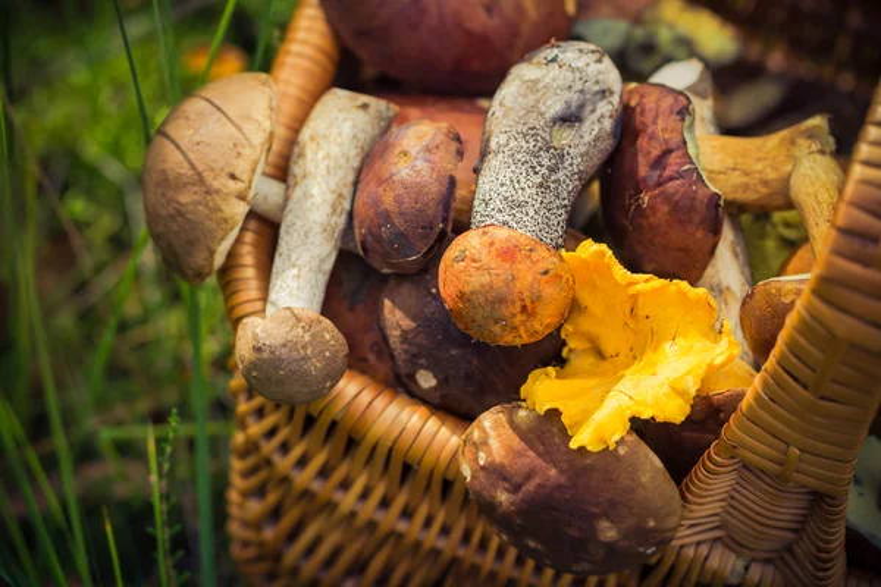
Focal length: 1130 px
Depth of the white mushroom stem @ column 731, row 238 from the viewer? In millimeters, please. Looks like 389 mm.
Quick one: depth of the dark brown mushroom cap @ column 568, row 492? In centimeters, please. It's 31.4 cm away.
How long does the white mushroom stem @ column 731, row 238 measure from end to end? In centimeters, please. It's 10.7 cm long.
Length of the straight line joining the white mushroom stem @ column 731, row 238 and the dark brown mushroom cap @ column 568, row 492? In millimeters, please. roughly 123 mm
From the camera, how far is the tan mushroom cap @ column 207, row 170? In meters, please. Looks like 0.356 m.
